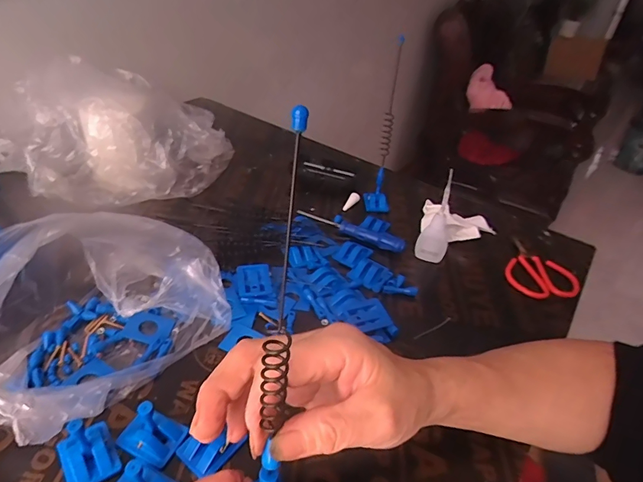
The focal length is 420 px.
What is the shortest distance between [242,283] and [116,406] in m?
0.16

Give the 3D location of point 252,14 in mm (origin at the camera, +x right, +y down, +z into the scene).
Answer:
(-238, -780, 1428)

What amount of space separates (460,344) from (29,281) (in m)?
0.40

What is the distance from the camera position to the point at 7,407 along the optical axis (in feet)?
0.77

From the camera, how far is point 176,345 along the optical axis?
0.39m

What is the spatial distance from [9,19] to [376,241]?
104.4cm

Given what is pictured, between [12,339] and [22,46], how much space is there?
3.157 feet

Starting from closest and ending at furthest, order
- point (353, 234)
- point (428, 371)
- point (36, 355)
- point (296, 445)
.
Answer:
point (296, 445)
point (428, 371)
point (36, 355)
point (353, 234)

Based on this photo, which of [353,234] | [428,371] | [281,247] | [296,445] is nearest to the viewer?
[296,445]

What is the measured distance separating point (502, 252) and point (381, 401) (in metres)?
0.39

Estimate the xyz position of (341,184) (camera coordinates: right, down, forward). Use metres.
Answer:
(0.030, -0.086, 0.635)

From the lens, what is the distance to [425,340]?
422 mm

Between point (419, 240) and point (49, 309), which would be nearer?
point (49, 309)

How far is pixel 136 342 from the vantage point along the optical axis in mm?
381

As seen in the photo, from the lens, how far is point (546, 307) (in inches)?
18.85

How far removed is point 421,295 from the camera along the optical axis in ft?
1.54

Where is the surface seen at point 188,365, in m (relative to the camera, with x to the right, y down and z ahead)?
(-0.118, 0.110, 0.367)

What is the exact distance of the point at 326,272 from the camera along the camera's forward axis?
46.8cm

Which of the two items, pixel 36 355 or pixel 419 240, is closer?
pixel 36 355

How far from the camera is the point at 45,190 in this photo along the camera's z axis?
20.58 inches

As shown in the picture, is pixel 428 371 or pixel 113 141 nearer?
pixel 428 371

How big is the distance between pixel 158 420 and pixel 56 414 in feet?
0.25

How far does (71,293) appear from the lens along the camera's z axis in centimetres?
40.4
